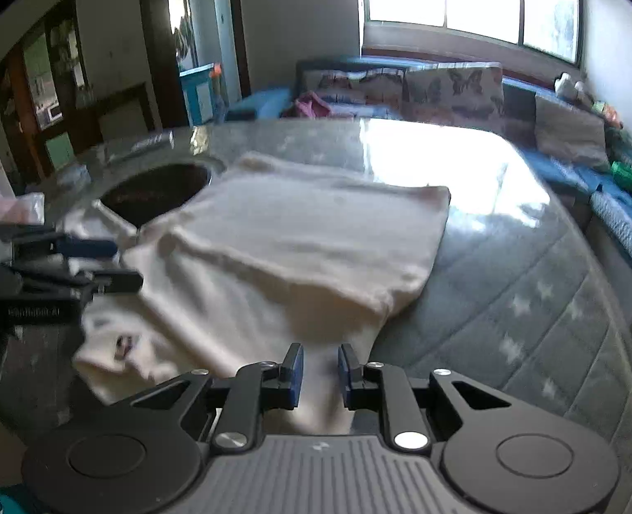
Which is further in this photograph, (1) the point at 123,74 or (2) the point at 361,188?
(1) the point at 123,74

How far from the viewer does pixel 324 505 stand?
40 mm

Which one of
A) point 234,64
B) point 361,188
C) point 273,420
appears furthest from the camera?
point 234,64

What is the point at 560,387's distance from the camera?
0.502ft

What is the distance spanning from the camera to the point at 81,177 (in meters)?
0.544

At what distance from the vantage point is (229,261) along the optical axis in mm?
263

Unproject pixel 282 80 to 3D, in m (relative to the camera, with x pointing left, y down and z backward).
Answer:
(0.237, -1.244, -1.887)

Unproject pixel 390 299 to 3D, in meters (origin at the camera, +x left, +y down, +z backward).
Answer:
(-0.053, 0.029, -0.211)

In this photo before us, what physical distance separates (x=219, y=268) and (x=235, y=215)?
87 mm

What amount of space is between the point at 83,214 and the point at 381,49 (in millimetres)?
2177

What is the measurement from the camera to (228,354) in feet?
0.628

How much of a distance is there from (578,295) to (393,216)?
20.9 cm

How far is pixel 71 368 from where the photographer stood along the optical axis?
0.611ft

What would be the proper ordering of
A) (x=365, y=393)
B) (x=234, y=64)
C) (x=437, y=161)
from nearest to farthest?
(x=365, y=393) < (x=437, y=161) < (x=234, y=64)

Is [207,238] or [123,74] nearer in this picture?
[207,238]

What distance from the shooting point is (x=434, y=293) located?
230mm

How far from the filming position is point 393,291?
221mm

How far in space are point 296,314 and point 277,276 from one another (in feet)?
0.132

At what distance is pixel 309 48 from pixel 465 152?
178.5 cm

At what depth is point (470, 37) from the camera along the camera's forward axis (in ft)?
5.968

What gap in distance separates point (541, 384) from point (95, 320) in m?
0.359

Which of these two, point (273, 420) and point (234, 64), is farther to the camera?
point (234, 64)

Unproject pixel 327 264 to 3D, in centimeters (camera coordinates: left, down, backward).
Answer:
(-1.0, 0.6, -25.5)
